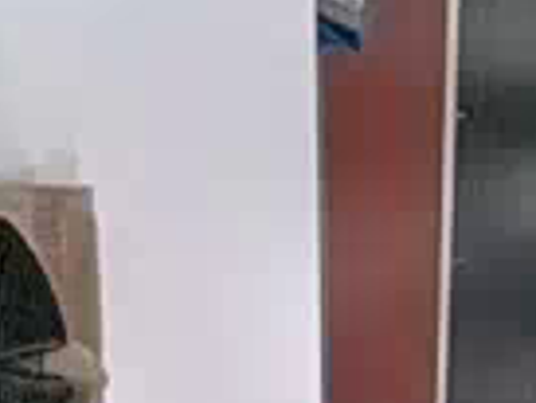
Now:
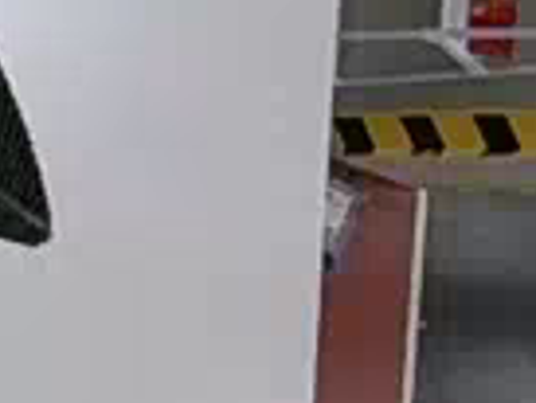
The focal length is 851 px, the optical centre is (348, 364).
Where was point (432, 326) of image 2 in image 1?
[471, 119]
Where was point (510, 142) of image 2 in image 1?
out of view
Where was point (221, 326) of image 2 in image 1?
out of view
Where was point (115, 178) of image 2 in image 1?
out of view
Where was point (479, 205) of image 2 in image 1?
out of view
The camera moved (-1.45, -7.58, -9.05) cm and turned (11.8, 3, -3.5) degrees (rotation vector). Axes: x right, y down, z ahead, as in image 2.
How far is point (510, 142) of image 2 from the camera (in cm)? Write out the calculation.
Match in image 1: out of view, so can't triangulate
Estimated depth ≈ 202.7 cm
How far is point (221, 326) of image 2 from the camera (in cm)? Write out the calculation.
Match in image 1: out of view, so can't triangulate
Estimated depth ≈ 48.1 cm
